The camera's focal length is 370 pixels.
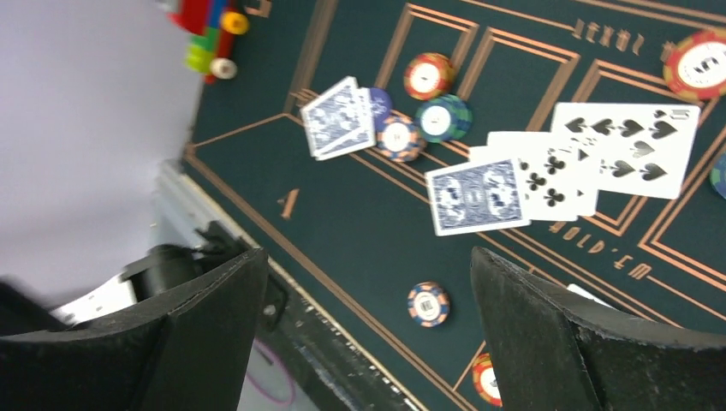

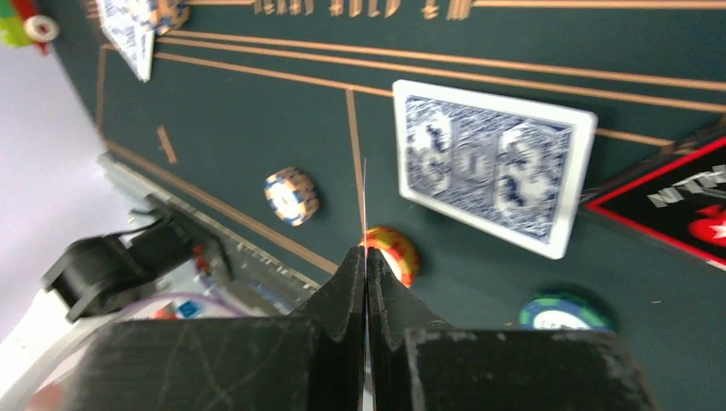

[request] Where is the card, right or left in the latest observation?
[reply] right
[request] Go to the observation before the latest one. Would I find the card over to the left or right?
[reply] right
